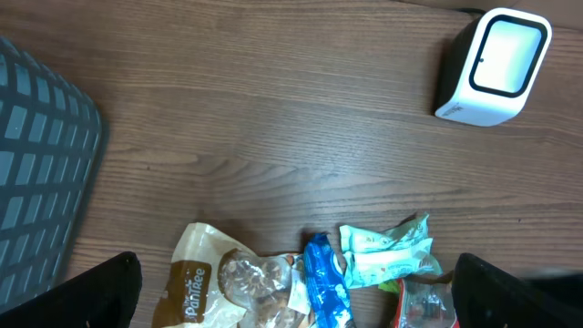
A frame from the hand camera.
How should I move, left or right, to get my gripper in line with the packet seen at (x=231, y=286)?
The lateral correction needed for the packet seen at (x=231, y=286) is to the left.
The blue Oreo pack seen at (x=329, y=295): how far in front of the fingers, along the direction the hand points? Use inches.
Measured along the approach axis, the fingertips are short of the blue Oreo pack seen at (x=329, y=295) by 7.0 inches.
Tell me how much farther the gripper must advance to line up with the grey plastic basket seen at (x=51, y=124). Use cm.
Ignoring sideways offset, the grey plastic basket seen at (x=51, y=124) is ahead of the fingertips along the approach axis by 18.6 centimetres.
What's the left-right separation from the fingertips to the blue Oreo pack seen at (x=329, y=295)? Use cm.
The left-right offset of the blue Oreo pack seen at (x=329, y=295) with respect to the end effector is 4.4 centimetres right.
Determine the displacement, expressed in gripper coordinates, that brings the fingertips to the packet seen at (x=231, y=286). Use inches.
The fingertips will meet the packet seen at (x=231, y=286) after a gripper-frame move of 2.8 inches left, 8.3 inches down and 7.0 inches forward.
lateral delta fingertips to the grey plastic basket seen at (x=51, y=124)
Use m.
The sideways correction needed to align the end effector with the grey plastic basket seen at (x=51, y=124) is 0.221 metres left.
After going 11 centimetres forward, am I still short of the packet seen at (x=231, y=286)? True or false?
True.
